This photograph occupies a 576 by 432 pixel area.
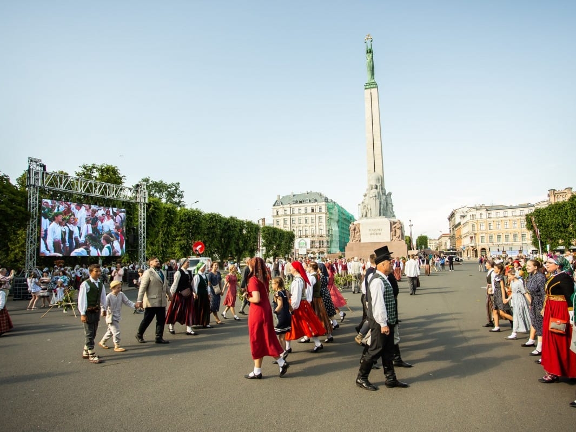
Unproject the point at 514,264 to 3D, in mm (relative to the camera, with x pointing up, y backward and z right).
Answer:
(-1435, -12071, 6659)

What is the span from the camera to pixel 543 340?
5610 millimetres

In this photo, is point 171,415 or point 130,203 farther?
point 130,203

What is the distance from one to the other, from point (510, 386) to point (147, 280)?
693cm

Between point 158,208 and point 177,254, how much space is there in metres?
5.58

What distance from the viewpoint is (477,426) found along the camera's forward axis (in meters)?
4.20

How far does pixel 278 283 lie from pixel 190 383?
2047mm

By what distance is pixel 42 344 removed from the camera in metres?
8.97

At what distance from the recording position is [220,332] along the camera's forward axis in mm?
10106

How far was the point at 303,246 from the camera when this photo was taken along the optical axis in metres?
46.8

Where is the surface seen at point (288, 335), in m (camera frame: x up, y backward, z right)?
(-2.14, -7.34, 0.01)

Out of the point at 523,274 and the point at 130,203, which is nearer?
the point at 523,274

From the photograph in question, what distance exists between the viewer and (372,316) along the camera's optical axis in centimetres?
553

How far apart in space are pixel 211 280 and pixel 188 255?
112ft

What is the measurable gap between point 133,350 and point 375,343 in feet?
17.1

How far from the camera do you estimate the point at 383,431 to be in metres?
4.12

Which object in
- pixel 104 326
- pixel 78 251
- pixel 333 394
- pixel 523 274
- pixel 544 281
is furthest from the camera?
pixel 78 251

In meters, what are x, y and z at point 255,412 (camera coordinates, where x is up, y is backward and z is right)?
(-2.26, -4.70, -0.37)

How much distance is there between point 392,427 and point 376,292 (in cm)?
171

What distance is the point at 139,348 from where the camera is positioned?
8.37 m

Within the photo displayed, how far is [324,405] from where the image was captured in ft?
16.0

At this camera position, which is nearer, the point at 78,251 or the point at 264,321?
the point at 264,321

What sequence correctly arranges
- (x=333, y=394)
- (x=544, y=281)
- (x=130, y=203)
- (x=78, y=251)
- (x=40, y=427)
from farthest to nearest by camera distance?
(x=130, y=203) > (x=78, y=251) > (x=544, y=281) > (x=333, y=394) > (x=40, y=427)
